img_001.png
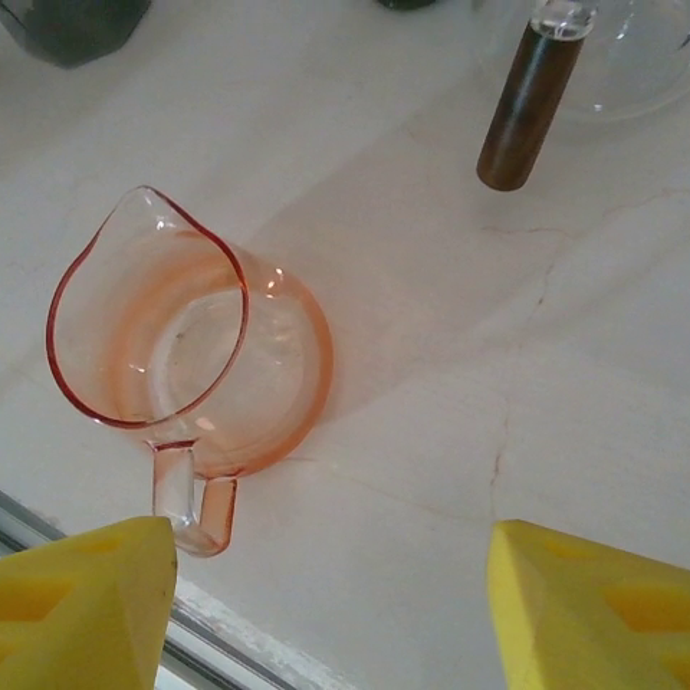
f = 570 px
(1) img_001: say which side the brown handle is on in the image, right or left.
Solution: right
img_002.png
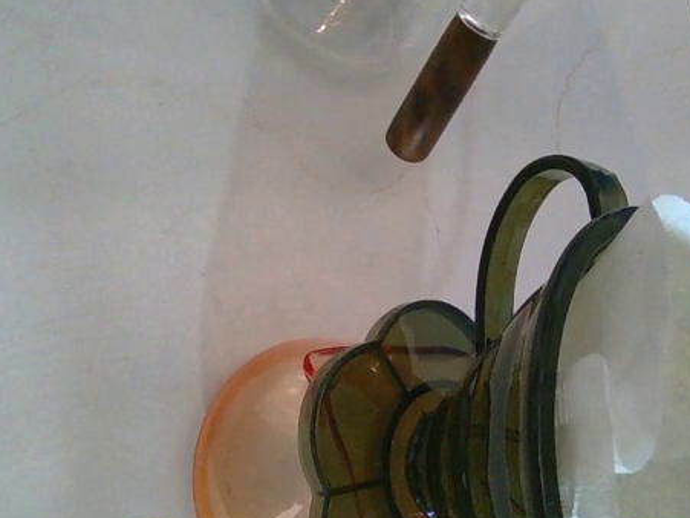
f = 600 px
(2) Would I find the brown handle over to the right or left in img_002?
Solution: right
